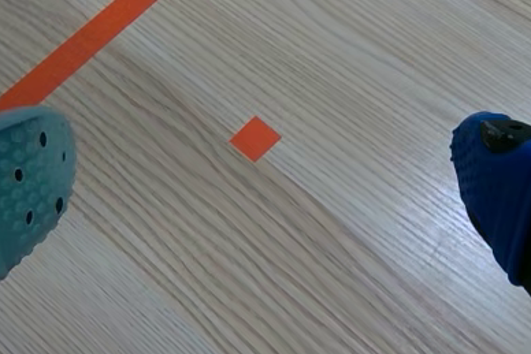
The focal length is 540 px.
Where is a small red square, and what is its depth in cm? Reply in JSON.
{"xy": [255, 140], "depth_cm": 28.7}
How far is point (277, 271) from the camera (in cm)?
25.8
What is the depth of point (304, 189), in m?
0.276
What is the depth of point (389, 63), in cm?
30.8
